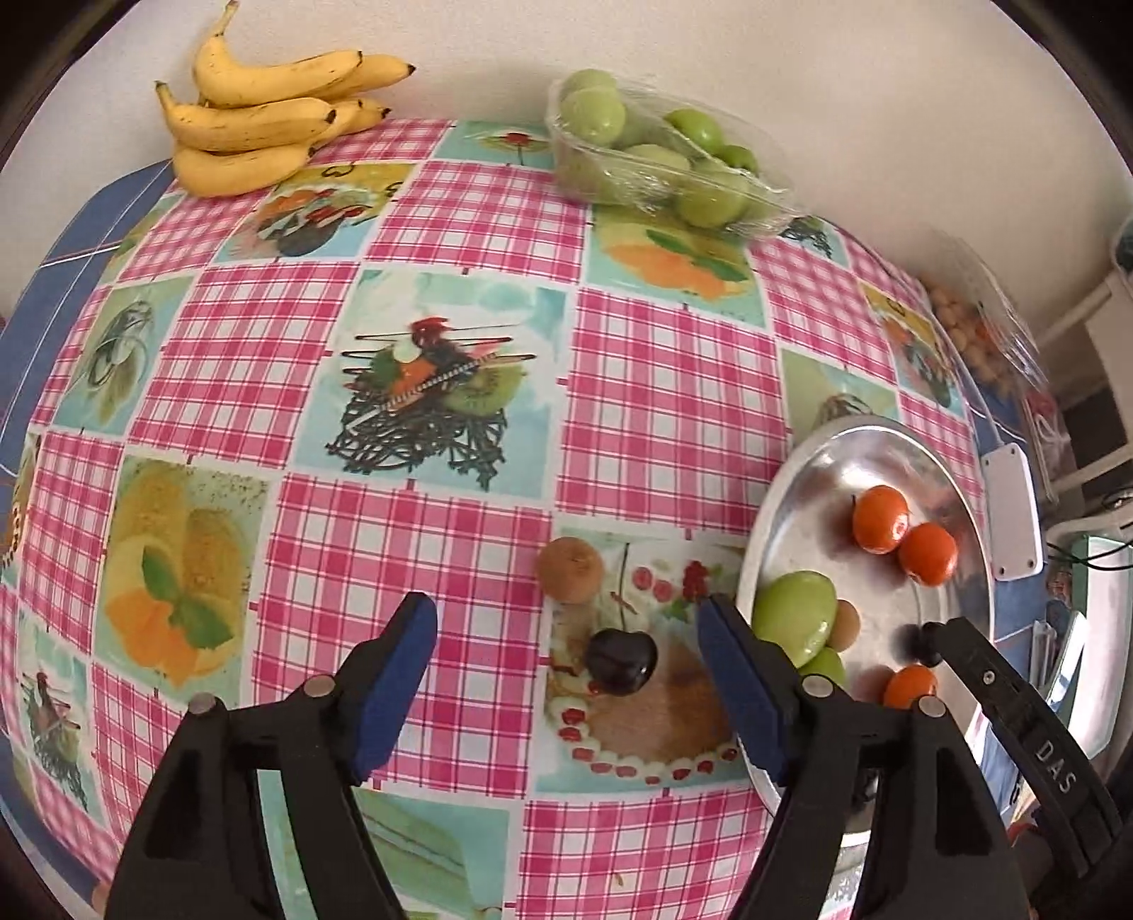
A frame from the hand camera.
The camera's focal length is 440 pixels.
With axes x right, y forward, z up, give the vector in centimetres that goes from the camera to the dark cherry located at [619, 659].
(2.1, 15.4, -6.5)
